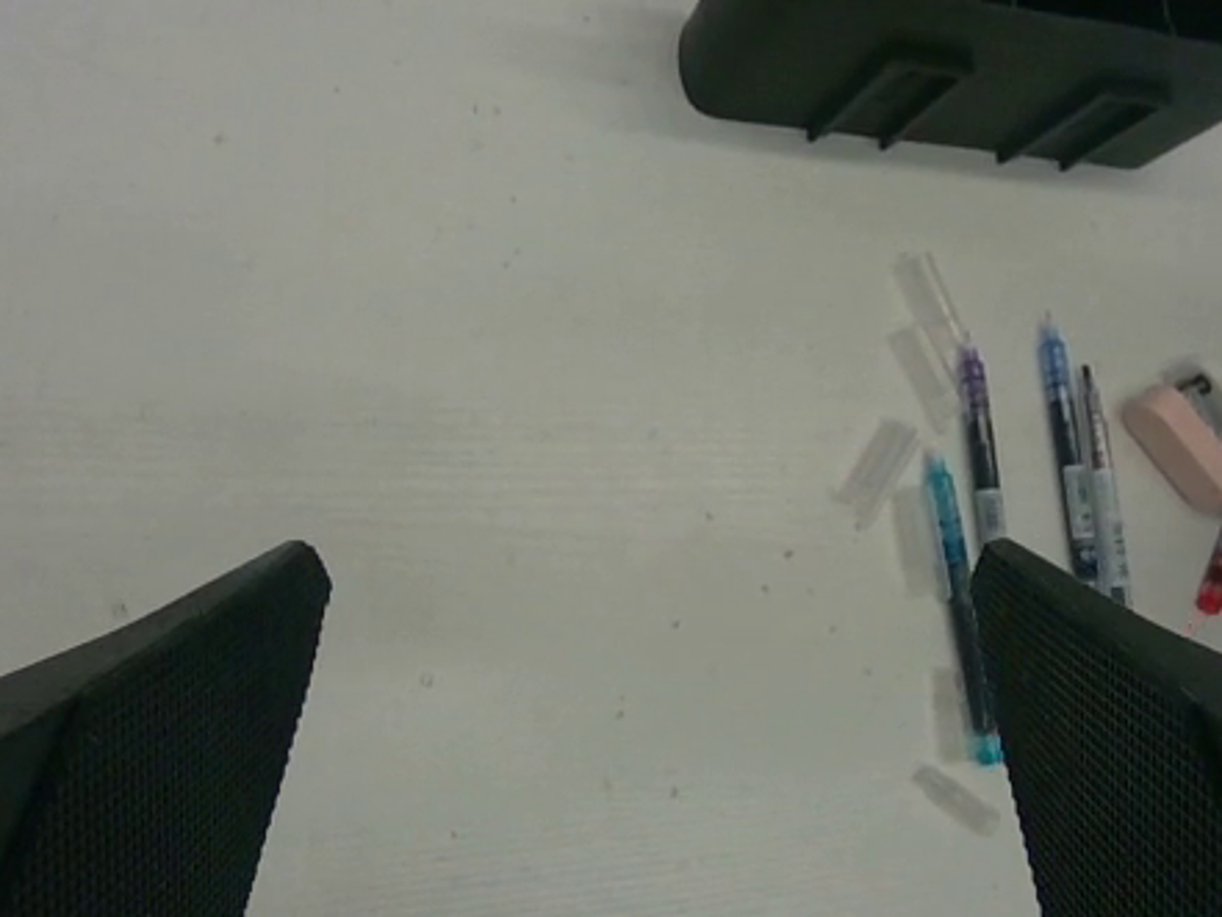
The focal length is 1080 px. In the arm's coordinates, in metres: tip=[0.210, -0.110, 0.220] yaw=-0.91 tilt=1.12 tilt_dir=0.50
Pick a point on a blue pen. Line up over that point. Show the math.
Blue pen: pixel (1057, 378)
Spot straight below the gripper: (443, 668)
Gap right in the picture ~ 0.243 m
Gap up in the picture ~ 0.123 m
Picture right, in the arm's axes = (cos(yaw), sin(yaw)) = (cos(-0.91), sin(-0.91)) = (0.614, -0.790)
Picture up, in the arm's axes = (-sin(yaw), cos(yaw)) = (0.790, 0.614)
Move = gap right * picture right + gap up * picture up = 0.243 * (0.614, -0.790) + 0.123 * (0.790, 0.614) = (0.246, -0.116) m
Target = tip + move = (0.210, -0.110) + (0.246, -0.116) = (0.456, -0.226) m
Length of the move = sqrt(0.246**2 + (-0.116)**2) = 0.272 m
Lined up already (within 0.02 m)? 0.272 >= 0.02, so no
